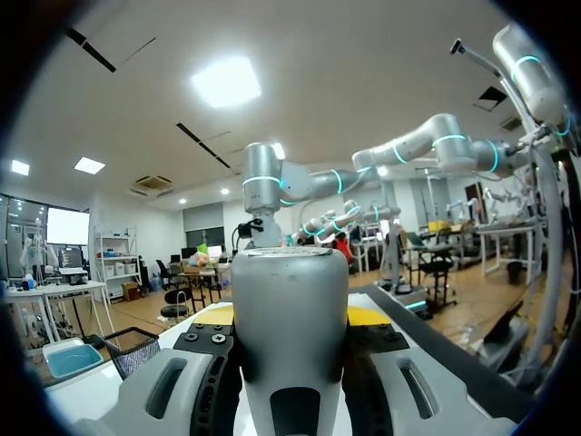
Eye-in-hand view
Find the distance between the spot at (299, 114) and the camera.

About 2.292 m from the camera.

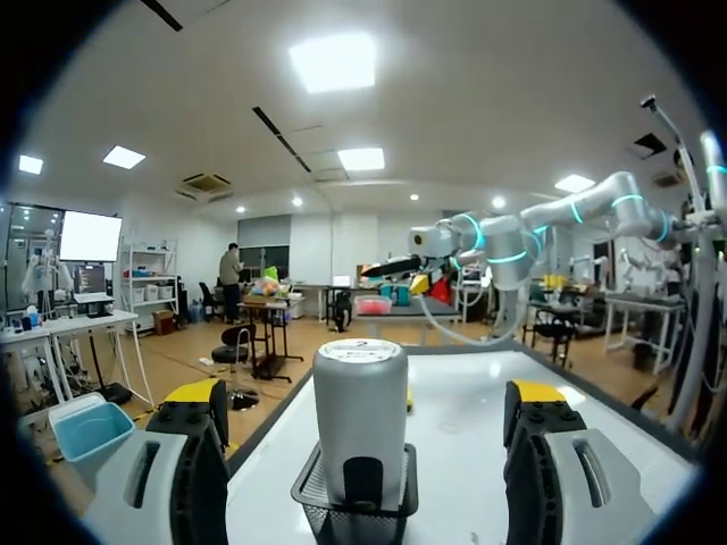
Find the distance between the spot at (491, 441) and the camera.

About 0.256 m from the camera.

